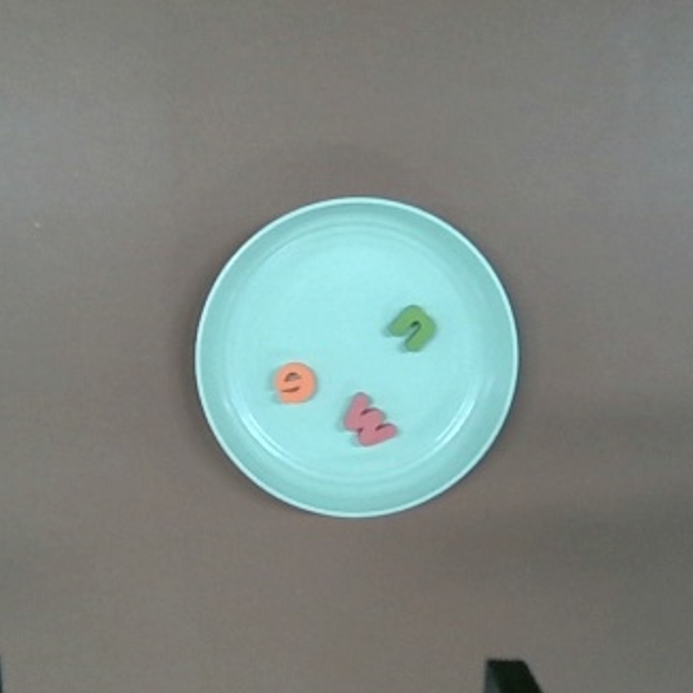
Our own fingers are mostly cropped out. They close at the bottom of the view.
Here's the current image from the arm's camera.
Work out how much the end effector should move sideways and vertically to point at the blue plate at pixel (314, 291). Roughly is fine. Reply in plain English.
Go 2 cm right and 7 cm up.
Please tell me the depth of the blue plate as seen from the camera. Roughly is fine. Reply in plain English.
About 52 cm.
